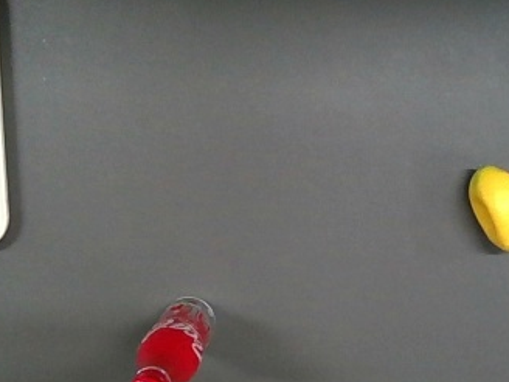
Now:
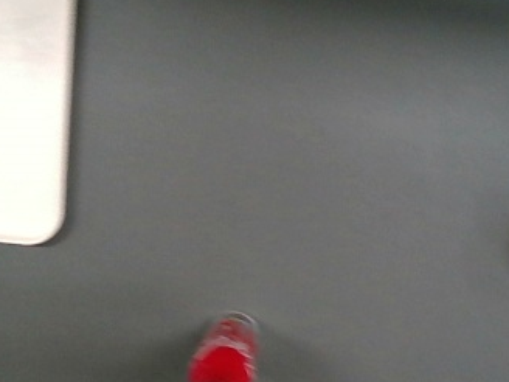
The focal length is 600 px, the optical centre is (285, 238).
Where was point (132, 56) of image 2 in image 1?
[60, 55]
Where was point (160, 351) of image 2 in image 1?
[120, 343]
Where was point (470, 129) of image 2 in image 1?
[401, 94]
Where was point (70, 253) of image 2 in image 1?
[21, 255]
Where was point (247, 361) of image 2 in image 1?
[195, 341]
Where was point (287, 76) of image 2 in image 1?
[214, 60]
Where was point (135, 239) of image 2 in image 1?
[83, 235]
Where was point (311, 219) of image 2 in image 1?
[253, 199]
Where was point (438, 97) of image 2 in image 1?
[365, 64]
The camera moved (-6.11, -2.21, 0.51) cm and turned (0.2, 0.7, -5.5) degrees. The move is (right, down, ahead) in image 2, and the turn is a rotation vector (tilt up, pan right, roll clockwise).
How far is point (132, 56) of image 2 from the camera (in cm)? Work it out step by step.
Match in image 1: (60, 55)
Lens distortion: small
With the camera's turn undone = (60, 55) rotated by (-0.2, -0.7, 5.5) degrees = (70, 35)
Shift in x = 70 - 132 = -62 px
Pixels from centre = 70 - 285 = -215 px
Depth = (focal length * move right - pixels from centre * move ahead) / shift = (600 * (-6.11) - (-215) * 0.51) / (-62) = (-3666 - (-109.65)) / (-62) = -3556.35 / (-62) = 57.4 cm
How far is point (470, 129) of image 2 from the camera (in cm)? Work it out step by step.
Match in image 1: (401, 94)
Lens distortion: small
With the camera's turn undone = (401, 94) rotated by (-0.2, -0.7, 5.5) degrees = (406, 108)
Shift in x = 406 - 470 = -64 px
Pixels from centre = 406 - 285 = 121 px
Depth = (focal length * move right - pixels from centre * move ahead) / shift = (600 * (-6.11) - 121 * 0.51) / (-64) = (-3666 - 61.71) / (-64) = -3727.71 / (-64) = 58.2 cm
